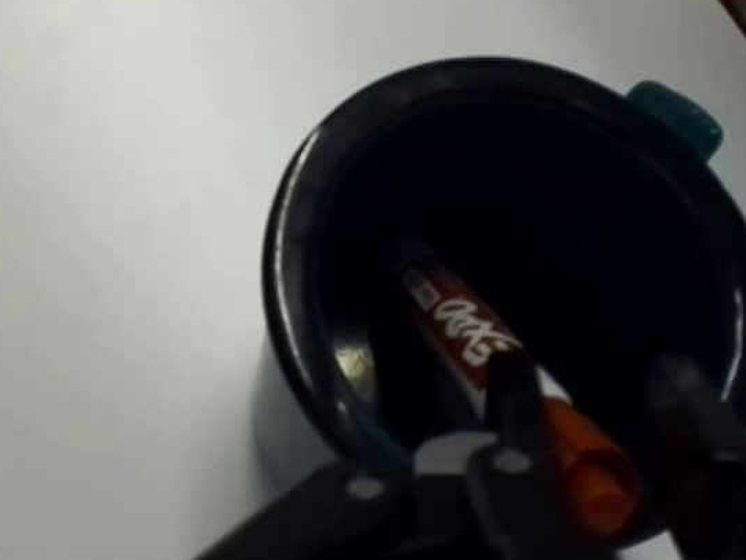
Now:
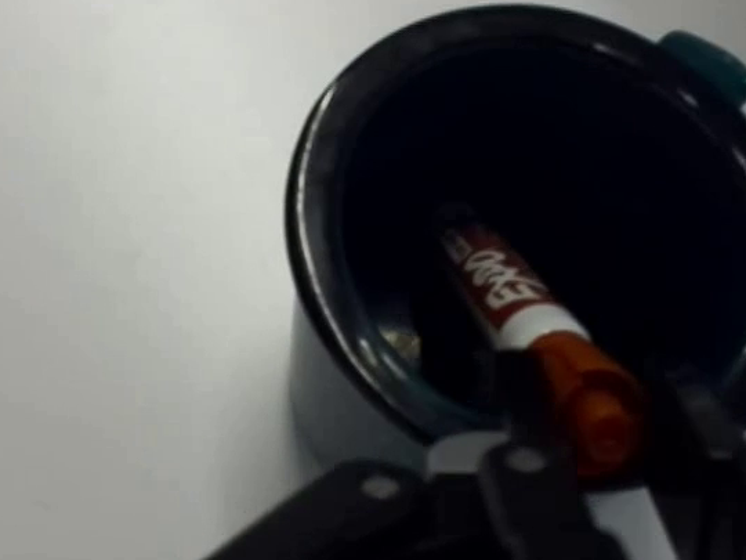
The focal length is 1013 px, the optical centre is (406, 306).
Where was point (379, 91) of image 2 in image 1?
[356, 146]
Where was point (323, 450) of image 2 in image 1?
[292, 487]
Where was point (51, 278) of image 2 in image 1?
[11, 311]
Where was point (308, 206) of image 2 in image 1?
[286, 265]
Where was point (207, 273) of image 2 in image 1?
[171, 304]
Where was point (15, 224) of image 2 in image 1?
out of view
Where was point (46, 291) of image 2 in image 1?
[6, 324]
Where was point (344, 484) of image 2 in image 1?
on the gripper
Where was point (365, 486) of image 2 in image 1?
on the gripper
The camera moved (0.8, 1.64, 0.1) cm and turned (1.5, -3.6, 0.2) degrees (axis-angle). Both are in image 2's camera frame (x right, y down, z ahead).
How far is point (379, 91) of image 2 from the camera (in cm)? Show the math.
Match in image 1: (356, 146)
Lens distortion: small
Without the rotation = (356, 146) rotated by (-1.5, 3.6, -0.2) degrees = (419, 173)
Disparity in y = 173 - 91 = 82 px
Pixels from centre = 173 - 306 = -133 px
Depth = (focal length × move down - pixels from centre × move ahead) / disparity = (1013 × 1.64 - (-133) × 0.1) / 82 = (1661.32 - (-13.3)) / 82 = 1674.62 / 82 = 20.4 cm
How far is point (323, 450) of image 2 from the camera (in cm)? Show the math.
Match in image 1: (292, 487)
Lens distortion: small
Without the rotation = (292, 487) rotated by (-1.5, 3.6, -0.2) degrees = (356, 514)
Disparity in y = 514 - 450 = 64 px
Pixels from centre = 514 - 306 = 208 px
Depth = (focal length × move down - pixels from centre × move ahead) / disparity = (1013 × 1.64 - 208 × 0.1) / 64 = (1661.32 - 20.8) / 64 = 1640.52 / 64 = 25.6 cm
